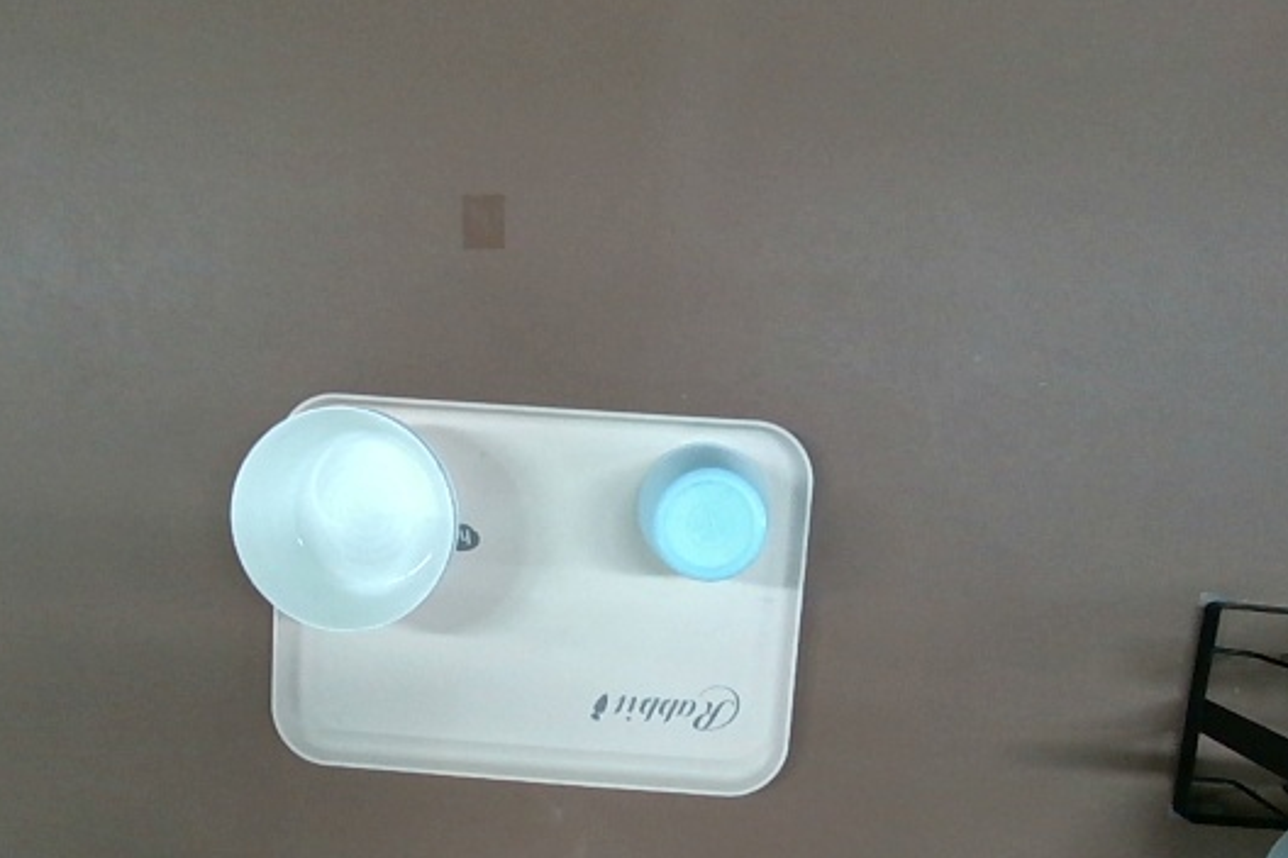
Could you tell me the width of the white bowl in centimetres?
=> ~11.7 cm.
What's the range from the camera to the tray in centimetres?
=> ~56.2 cm.
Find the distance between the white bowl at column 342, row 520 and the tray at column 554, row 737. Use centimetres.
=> ~17.7 cm.
